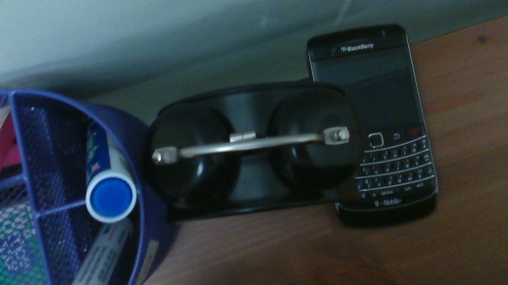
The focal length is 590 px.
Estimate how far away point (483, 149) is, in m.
0.339
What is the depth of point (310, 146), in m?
0.232
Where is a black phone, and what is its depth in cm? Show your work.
Location: (367, 61)
Edges: (354, 29), (393, 222)
Apparent span = sqrt((393 - 354)**2 + (222 - 29)**2) = 197 px
Real span ~ 10.8 cm
Distance from the camera = focal length * real span / apparent span = 590 * 10.8 / 197 = 32.3 cm
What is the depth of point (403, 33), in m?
0.338
